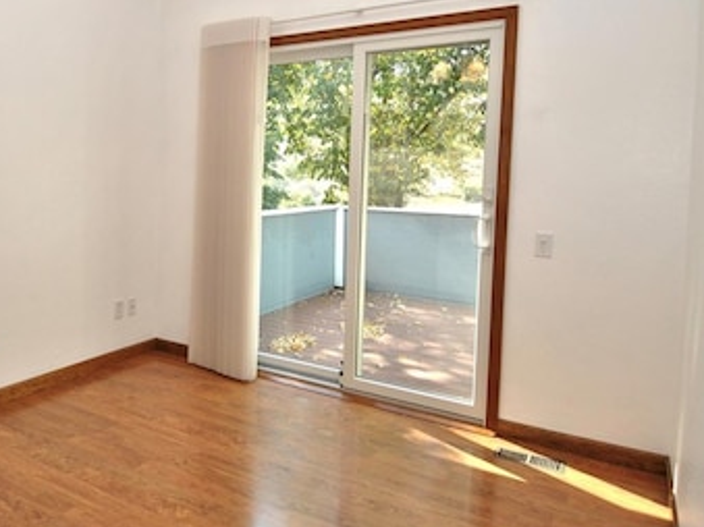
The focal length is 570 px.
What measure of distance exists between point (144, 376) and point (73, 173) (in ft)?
4.50

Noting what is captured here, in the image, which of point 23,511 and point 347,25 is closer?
point 23,511

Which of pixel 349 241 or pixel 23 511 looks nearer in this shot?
pixel 23 511

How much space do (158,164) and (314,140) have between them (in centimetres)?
117

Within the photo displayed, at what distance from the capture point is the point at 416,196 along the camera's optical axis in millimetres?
3333

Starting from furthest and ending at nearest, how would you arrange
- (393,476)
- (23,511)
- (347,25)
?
(347,25) → (393,476) → (23,511)

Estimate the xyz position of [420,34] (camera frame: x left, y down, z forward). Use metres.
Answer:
(-0.35, -1.27, 3.16)

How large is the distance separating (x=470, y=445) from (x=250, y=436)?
3.56 feet

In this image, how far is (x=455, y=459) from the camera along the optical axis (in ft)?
9.55

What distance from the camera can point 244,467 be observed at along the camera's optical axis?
2615mm

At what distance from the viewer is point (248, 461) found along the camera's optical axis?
2.67m

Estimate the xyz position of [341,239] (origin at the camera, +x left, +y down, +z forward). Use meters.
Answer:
(0.10, -0.16, 3.65)

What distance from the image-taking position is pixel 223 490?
2415 mm

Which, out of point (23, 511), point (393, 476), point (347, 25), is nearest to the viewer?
point (23, 511)

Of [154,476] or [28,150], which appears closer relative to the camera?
[154,476]

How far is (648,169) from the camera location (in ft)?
9.30

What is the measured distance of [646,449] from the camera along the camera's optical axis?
9.90ft

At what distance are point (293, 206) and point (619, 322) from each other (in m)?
1.89

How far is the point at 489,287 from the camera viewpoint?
10.4 feet

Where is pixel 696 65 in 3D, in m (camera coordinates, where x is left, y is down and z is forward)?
(-1.42, -0.86, 2.69)

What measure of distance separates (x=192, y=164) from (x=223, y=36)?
89 centimetres

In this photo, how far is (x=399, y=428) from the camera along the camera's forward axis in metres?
3.19

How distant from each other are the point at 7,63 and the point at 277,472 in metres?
2.51
